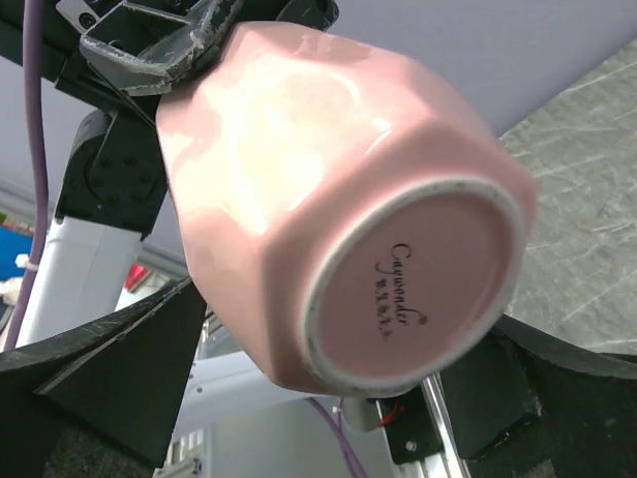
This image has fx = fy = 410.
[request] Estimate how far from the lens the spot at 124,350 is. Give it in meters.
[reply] About 0.092 meters
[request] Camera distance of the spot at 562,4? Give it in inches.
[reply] About 19.7 inches
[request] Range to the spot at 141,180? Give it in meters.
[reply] About 0.255 meters
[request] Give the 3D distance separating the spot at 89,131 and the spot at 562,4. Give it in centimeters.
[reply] About 56.4 centimeters
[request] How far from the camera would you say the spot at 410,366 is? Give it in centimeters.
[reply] About 7.6 centimeters
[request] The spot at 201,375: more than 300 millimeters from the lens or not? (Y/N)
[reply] Y
